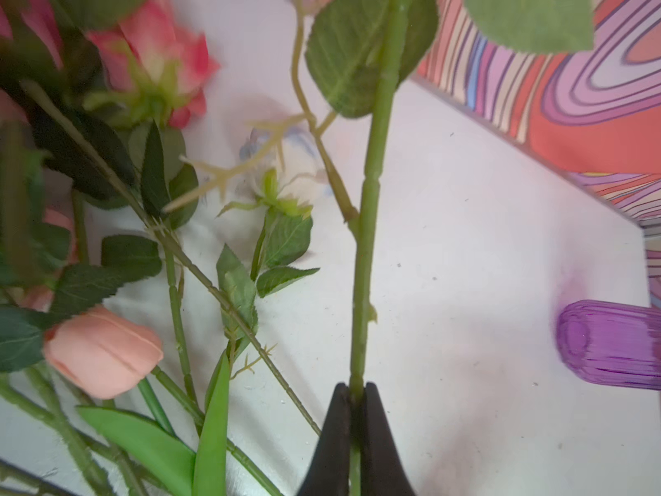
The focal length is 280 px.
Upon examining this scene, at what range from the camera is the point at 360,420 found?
7.6cm

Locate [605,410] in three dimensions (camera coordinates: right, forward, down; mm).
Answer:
(424, 397, 235)

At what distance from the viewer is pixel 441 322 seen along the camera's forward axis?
302 millimetres

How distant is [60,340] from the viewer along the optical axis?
0.124 m

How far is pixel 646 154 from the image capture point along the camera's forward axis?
1.328 feet

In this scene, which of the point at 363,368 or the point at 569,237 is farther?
the point at 569,237

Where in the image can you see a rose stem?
(372, 193)

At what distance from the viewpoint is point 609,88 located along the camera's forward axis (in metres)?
0.327

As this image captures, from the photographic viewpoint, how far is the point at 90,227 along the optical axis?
19.7 cm

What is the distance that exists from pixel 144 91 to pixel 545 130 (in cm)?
51.6

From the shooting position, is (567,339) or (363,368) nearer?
(363,368)

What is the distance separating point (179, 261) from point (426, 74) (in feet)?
1.214

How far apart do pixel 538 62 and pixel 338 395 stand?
1.421ft

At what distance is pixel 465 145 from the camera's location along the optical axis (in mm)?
358

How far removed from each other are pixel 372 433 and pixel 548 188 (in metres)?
0.510

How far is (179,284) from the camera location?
0.208 meters

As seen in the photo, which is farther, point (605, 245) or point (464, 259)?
point (605, 245)

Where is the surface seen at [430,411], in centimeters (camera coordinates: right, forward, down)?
(10.5, 28.2, 15.8)
